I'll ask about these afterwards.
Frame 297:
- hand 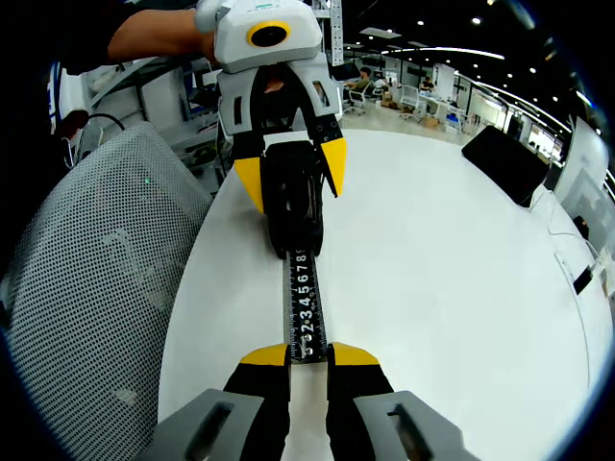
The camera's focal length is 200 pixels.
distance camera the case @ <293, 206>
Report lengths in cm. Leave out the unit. 15.5
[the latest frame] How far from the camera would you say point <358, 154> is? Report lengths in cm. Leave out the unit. 33.5
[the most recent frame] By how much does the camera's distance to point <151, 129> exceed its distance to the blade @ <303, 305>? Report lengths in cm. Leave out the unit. 3.4
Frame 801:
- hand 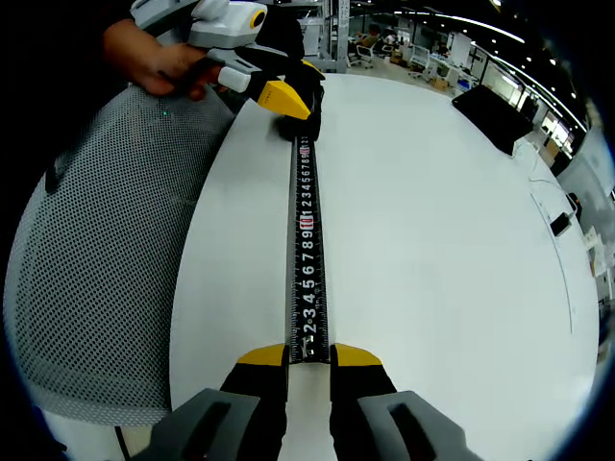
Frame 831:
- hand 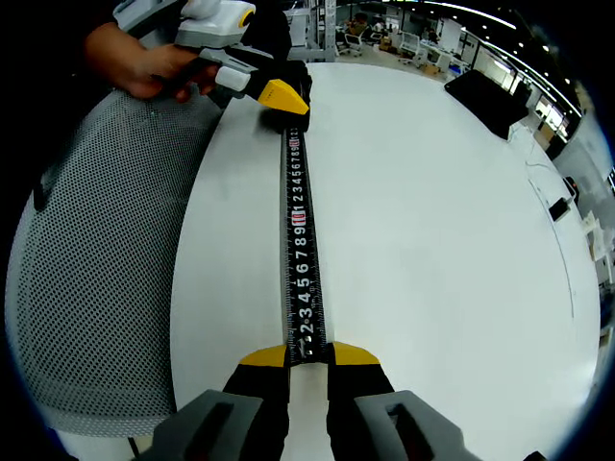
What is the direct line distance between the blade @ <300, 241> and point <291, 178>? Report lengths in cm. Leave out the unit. 6.5
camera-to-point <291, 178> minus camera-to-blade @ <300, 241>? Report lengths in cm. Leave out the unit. 3.3
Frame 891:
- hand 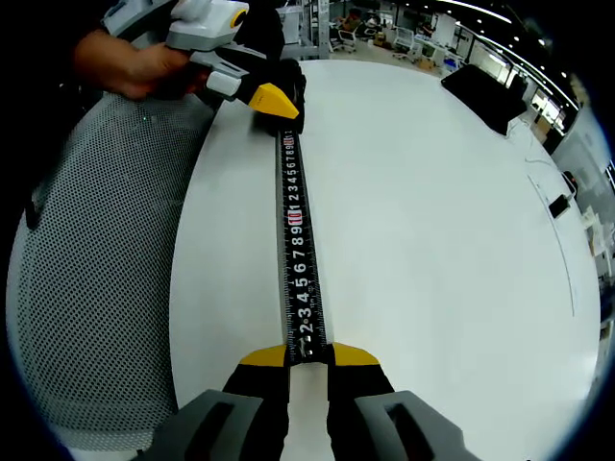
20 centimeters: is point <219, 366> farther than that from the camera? no
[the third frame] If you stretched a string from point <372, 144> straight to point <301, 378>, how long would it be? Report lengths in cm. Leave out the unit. 24.2
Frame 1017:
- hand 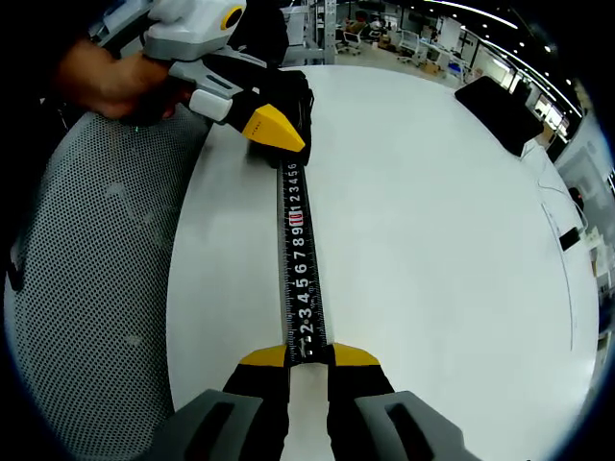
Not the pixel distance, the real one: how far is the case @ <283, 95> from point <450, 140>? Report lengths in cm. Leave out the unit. 25.2
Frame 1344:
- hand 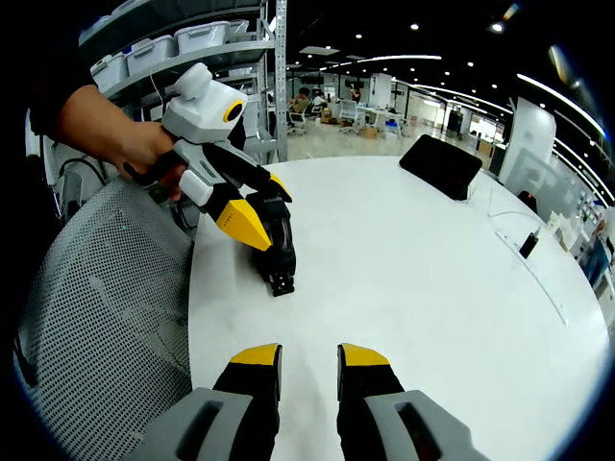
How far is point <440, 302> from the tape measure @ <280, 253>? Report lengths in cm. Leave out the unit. 20.3
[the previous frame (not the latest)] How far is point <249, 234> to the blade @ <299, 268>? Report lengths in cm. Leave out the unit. 6.0
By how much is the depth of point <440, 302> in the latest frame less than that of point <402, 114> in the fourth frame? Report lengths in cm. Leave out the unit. 3.4
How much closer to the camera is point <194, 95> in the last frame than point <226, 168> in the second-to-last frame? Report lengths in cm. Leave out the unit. 7.5
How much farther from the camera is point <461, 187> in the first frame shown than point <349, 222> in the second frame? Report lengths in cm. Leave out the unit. 9.1
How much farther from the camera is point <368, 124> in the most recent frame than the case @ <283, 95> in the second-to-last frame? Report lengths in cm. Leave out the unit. 334.6
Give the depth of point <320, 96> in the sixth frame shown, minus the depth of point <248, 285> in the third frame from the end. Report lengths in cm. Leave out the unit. 405.2
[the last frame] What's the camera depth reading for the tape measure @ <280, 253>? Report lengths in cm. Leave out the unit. 21.2
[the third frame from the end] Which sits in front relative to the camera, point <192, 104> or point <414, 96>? point <192, 104>
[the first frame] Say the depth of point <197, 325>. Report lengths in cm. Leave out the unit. 13.9
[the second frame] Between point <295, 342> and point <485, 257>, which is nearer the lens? point <295, 342>
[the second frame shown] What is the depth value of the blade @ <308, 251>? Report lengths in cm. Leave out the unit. 15.2
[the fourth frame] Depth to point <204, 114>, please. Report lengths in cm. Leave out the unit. 25.0
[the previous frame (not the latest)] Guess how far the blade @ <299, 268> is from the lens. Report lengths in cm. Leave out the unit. 13.2
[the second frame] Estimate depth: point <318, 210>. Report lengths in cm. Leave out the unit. 17.2
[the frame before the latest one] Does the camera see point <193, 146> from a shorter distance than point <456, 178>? no
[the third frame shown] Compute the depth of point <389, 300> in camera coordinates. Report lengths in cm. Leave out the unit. 14.0
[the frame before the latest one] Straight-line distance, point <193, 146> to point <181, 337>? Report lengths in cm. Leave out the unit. 23.6
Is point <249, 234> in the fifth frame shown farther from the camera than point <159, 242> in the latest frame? no
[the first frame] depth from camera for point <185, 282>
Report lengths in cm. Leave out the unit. 16.9
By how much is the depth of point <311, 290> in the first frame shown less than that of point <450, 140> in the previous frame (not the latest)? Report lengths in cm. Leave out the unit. 7.6
